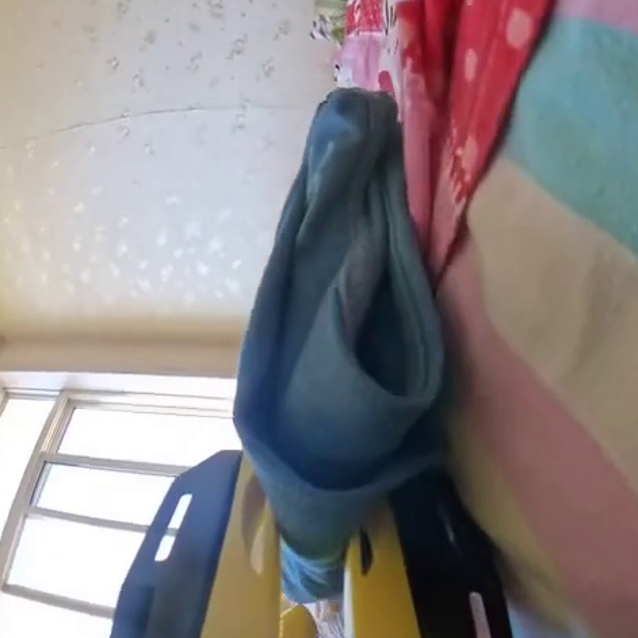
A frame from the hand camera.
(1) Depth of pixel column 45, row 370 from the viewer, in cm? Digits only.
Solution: 225.8
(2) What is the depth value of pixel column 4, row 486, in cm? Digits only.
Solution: 181.6
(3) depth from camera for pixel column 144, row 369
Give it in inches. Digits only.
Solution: 89.8
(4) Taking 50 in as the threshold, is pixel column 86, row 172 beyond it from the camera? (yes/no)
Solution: Yes.
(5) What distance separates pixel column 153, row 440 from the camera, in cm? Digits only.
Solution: 217.4
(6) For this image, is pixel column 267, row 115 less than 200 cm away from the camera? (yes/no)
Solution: Yes.
